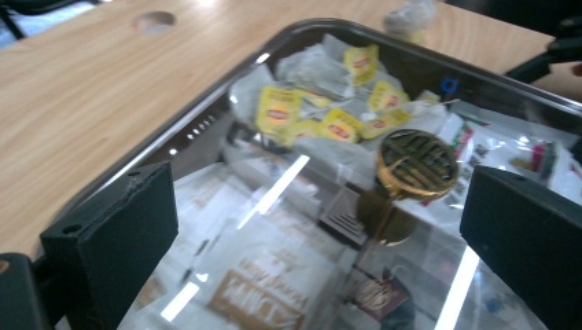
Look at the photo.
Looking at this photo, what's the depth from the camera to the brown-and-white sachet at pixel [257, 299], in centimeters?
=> 14.3 centimeters
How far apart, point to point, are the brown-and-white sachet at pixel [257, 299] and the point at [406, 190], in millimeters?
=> 86 millimeters
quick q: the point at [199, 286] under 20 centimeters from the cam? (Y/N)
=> Y
